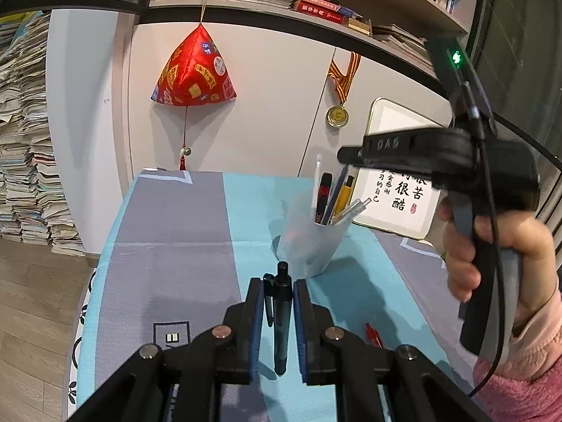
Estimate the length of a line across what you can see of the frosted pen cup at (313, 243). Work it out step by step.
True size: about 6.8 cm
Edge pixels: (284, 227), (333, 254)
Size in the image = sqrt((333 - 284)^2 + (254 - 227)^2) = 56 px
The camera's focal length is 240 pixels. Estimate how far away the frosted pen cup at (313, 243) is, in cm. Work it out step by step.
Distance from the camera = focal length * true size / size in the image = 240 * 6.8 / 56 = 29.1 cm
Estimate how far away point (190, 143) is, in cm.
60.2
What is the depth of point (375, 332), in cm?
25.8
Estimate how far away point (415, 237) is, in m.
0.432
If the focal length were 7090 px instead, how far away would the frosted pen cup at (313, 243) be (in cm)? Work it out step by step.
Distance from the camera = focal length * true size / size in the image = 7090 * 6.8 / 56 = 860.9 cm
